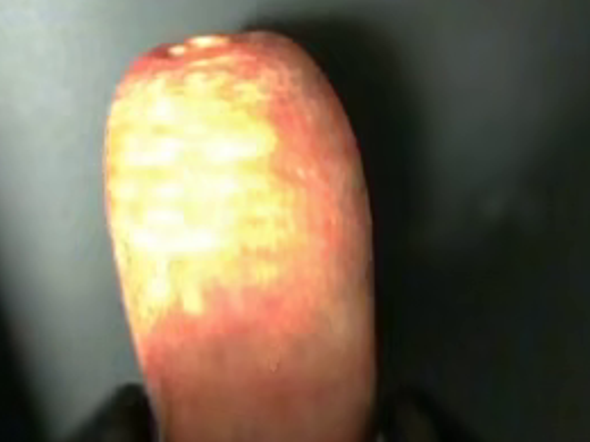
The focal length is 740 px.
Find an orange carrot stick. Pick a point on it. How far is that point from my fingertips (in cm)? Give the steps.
Where the fingertips would meet: at (254, 422), depth: about 9.5 cm
Orange carrot stick: at (234, 168), depth: about 7.4 cm
Ahead = object depth - fingertip depth = 7.4 - 9.5 = -2.1 cm
Right of the fingertips: about -0.2 cm
Down from the fingertips: about -3.3 cm
Straight-line distance = sqrt(ahead^2 + right^2 + down^2) = sqrt((-2.1)^2 + (-0.2)^2 + (-3.3)^2) = 3.9 cm
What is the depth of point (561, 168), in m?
0.10
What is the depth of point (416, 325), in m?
0.10
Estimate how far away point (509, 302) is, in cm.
10.4
